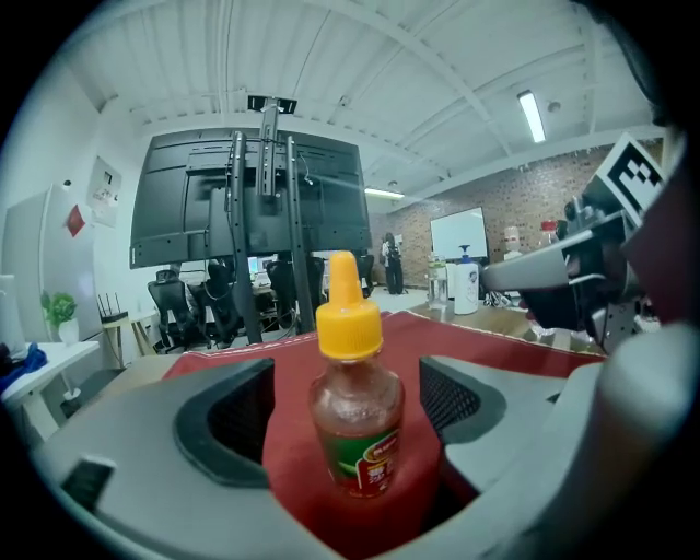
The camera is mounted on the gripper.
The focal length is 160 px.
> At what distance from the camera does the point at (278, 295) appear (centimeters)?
159 cm
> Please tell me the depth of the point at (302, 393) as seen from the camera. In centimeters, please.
21 cm
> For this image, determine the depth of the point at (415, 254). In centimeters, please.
479 cm
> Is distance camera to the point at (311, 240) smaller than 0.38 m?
no
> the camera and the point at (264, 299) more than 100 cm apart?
yes
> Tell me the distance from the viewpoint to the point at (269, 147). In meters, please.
0.60 m
